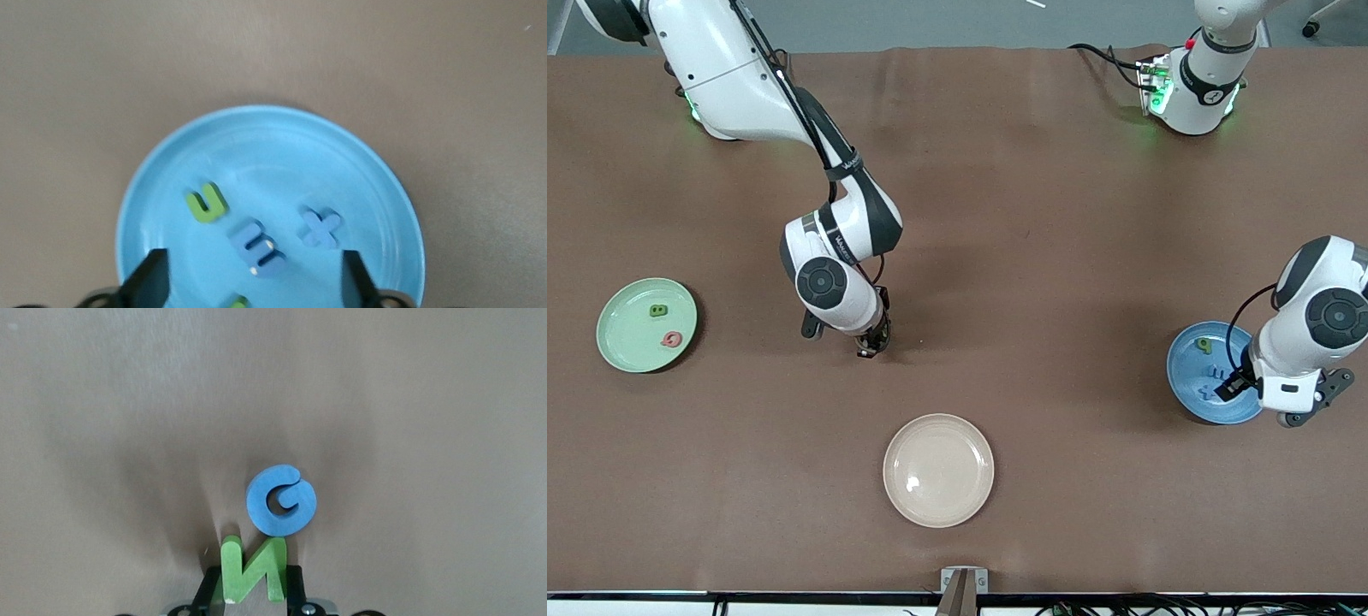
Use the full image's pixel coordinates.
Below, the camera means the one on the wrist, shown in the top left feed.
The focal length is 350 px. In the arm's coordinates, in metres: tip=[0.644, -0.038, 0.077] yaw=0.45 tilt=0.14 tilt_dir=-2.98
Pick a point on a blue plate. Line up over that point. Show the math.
Blue plate: pixel (166, 175)
Where the gripper would land: (276, 226)
Error right in the image ≈ -0.075 m
Error up in the image ≈ 0.036 m
Image right, in the arm's axes = (cos(yaw), sin(yaw)) = (cos(0.45), sin(0.45)) = (0.900, 0.435)
Image up, in the arm's axes = (-sin(yaw), cos(yaw)) = (-0.435, 0.900)
Move = error right × image right + error up × image up = -0.075 × (0.900, 0.435) + 0.036 × (-0.435, 0.900) = (-0.083, 0.000) m
Goal = tip + move = (0.644, -0.038) + (-0.083, 0.000) = (0.561, -0.038) m
Length of the move = √((-0.083)² + 0.000²) = 0.083 m
Already lined up (within 0.02 m)? 0.083 ≥ 0.02, so no
